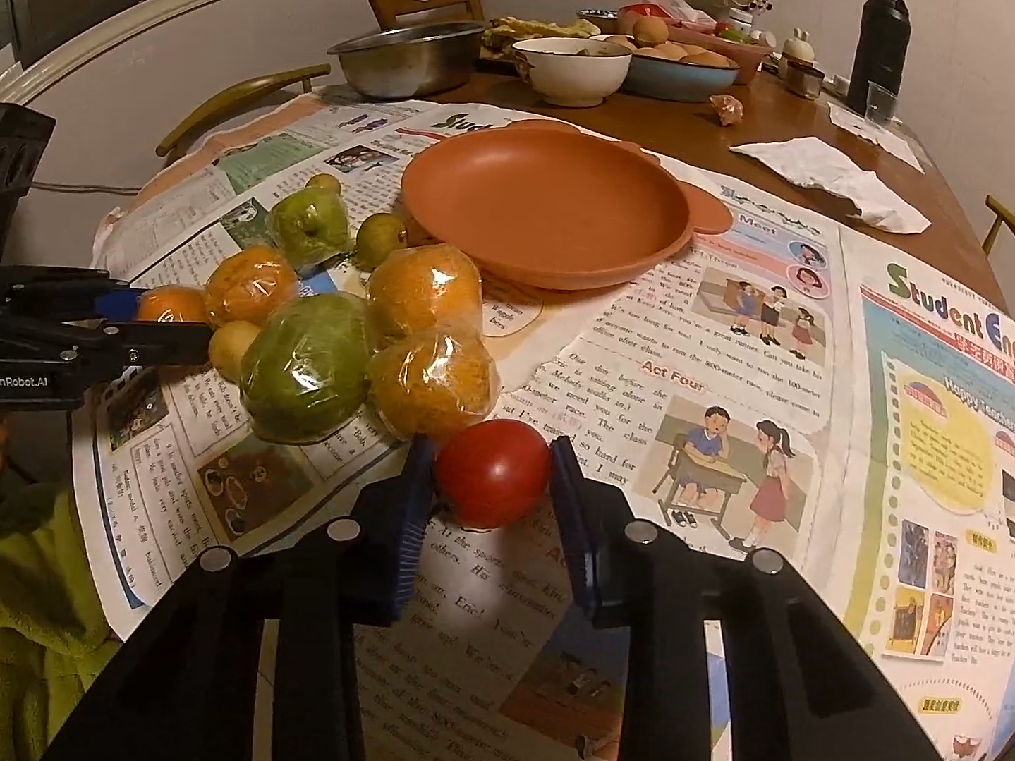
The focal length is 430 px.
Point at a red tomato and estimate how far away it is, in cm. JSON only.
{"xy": [494, 467], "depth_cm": 10.5}
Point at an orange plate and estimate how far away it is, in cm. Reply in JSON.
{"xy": [549, 207], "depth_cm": 22.6}
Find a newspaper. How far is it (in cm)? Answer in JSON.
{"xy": [733, 384], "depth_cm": 14.7}
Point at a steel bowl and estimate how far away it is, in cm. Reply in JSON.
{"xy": [419, 60], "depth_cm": 36.4}
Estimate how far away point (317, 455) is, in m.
0.139
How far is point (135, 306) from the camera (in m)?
0.161
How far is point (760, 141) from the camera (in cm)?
32.2
